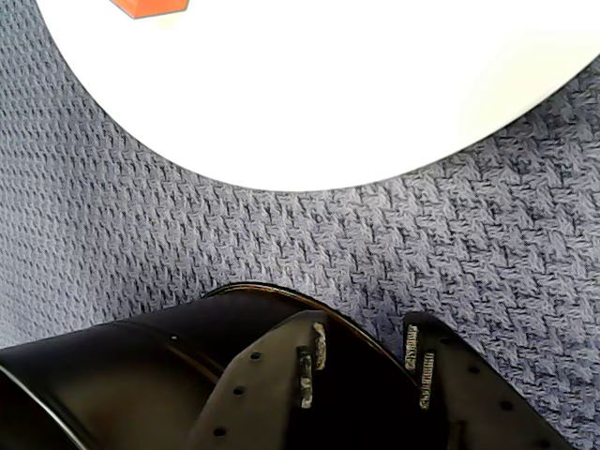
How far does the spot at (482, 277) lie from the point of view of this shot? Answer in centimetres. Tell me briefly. The spot at (482, 277) lies at roughly 15.0 cm from the camera.
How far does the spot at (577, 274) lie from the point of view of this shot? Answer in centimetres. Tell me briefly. The spot at (577, 274) lies at roughly 13.1 cm from the camera.
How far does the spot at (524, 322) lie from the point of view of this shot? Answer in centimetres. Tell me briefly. The spot at (524, 322) lies at roughly 14.5 cm from the camera.
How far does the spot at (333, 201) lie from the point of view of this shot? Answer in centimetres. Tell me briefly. The spot at (333, 201) lies at roughly 17.1 cm from the camera.
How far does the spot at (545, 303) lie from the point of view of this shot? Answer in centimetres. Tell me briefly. The spot at (545, 303) lies at roughly 13.9 cm from the camera.
